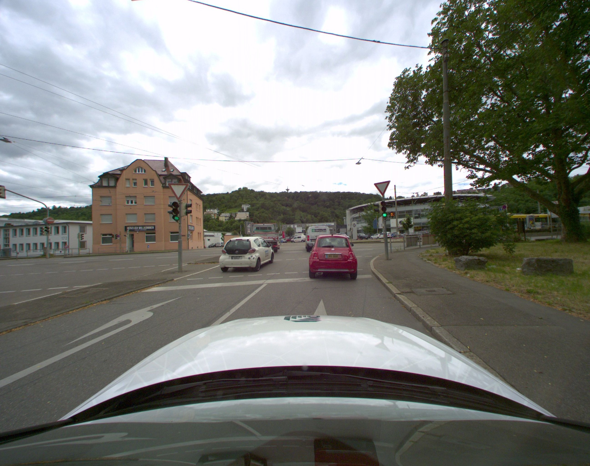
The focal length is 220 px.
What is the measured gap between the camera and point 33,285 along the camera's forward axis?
7.77 metres

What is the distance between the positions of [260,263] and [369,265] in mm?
4918

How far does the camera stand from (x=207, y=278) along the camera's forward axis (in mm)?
7972

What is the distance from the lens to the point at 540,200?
1474 cm

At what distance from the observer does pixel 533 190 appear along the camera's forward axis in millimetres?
15024

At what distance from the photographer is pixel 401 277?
663cm

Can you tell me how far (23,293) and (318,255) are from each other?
9.01 m

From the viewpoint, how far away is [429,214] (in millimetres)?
10125

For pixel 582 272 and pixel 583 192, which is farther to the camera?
pixel 583 192

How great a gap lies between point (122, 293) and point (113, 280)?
3083 millimetres

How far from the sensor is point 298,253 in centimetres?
1605

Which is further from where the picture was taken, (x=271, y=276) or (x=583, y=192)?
(x=583, y=192)

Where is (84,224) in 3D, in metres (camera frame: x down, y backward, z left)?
(-1.58, -48.42, 47.16)

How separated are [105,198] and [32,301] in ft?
147

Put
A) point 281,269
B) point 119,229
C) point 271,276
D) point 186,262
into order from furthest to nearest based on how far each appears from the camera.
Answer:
point 119,229, point 186,262, point 281,269, point 271,276

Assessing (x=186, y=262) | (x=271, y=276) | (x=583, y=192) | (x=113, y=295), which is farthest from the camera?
(x=583, y=192)

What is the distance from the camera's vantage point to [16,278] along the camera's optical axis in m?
9.42

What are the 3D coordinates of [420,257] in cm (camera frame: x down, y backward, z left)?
(121, -1068, -586)

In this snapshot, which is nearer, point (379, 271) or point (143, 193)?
point (379, 271)

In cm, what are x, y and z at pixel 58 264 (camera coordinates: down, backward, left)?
(212, -1458, 1588)

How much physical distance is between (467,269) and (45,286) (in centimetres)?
1399

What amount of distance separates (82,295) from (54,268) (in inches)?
410

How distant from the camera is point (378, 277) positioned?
7296 mm
